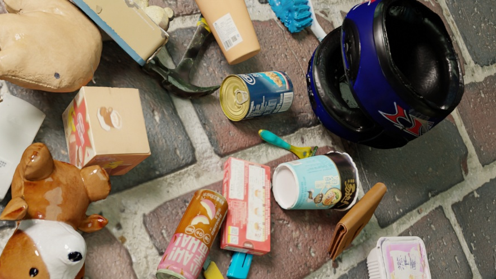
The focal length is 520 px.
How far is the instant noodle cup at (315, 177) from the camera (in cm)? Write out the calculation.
Edge pixels: (272, 181), (359, 181)
Real size across the view ≈ 15.1 cm
Size in pixels = 359 - 272 = 87 px
Distance from the camera = focal length · real size / size in pixels = 520 · 15.1 / 87 = 90.3 cm
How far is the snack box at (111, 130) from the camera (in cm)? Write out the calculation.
Edge pixels: (108, 87), (108, 174)
Real size across the view ≈ 11.7 cm
Size in pixels = 174 - 87 = 87 px
Distance from the camera = focal length · real size / size in pixels = 520 · 11.7 / 87 = 69.9 cm
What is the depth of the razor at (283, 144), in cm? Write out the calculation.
Edge pixels: (258, 132), (316, 151)
Real size across the view ≈ 11.0 cm
Size in pixels = √((316 - 258)² + (151 - 132)²) = 61 px
Distance from the camera = focal length · real size / size in pixels = 520 · 11.0 / 61 = 93.8 cm
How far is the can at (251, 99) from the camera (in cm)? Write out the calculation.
Edge pixels: (219, 101), (293, 86)
Real size across the view ≈ 12.8 cm
Size in pixels = √((293 - 219)² + (101 - 86)²) = 76 px
Distance from the camera = focal length · real size / size in pixels = 520 · 12.8 / 76 = 87.6 cm
